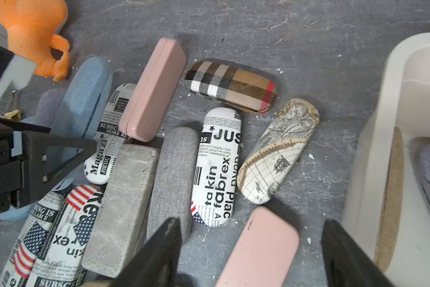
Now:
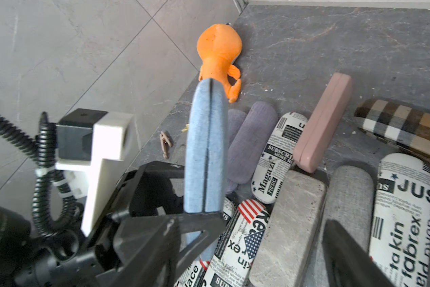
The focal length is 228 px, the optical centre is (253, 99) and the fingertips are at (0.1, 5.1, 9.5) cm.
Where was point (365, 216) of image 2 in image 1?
[188, 169]
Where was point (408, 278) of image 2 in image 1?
[218, 208]
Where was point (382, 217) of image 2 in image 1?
[201, 166]
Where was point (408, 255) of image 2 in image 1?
[218, 190]
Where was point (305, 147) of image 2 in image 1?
[130, 118]
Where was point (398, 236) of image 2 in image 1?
[212, 177]
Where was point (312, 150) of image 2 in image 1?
[138, 120]
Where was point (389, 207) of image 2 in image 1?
[206, 156]
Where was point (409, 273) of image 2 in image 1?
[219, 204]
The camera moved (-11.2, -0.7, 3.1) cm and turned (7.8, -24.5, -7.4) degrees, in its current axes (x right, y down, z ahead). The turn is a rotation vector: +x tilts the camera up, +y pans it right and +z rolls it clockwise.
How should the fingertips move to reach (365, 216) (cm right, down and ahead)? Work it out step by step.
Match in image 1: (188, 169)
Lens distortion: small
With the camera's turn undone = (188, 169) rotated by (-7.8, 24.5, 7.4) degrees = (276, 199)
Parallax in x = 276 - 365 = -89 px
Pixels from centre = 276 - 253 = 23 px
Depth = (focal length × move right - pixels from centre × move ahead) / parallax = (228 × (-11.2) - 23 × 3.1) / (-89) = (-2553.6 - 71.3) / (-89) = -2624.9 / (-89) = 29.5 cm
Right of the camera ≈ 14.4 cm
Down from the camera ≈ 14.2 cm
From the fingertips = (right, down, depth) - fingertips = (14.4, 14.2, 29.5) - (0.1, 5.1, 9.5) = (14.3, 9.1, 20.0) cm
Would the fingertips close on that exact spot? no
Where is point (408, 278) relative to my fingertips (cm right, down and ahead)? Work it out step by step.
Match in image 1: (218, 208)
Lens distortion: small
With the camera's turn undone = (218, 208) rotated by (-7.8, 24.5, 7.4) degrees = (301, 252)
Parallax in x = 301 - 408 = -107 px
Pixels from centre = 301 - 253 = 48 px
Depth = (focal length × move right - pixels from centre × move ahead) / parallax = (228 × (-11.2) - 48 × 3.1) / (-107) = (-2553.6 - 148.8) / (-107) = -2702.4 / (-107) = 25.3 cm
Right of the camera ≈ 17.3 cm
Down from the camera ≈ 18.6 cm
From the fingertips = (right, down, depth) - fingertips = (17.3, 18.6, 25.3) - (0.1, 5.1, 9.5) = (17.2, 13.5, 15.8) cm
Would the fingertips close on that exact spot? no
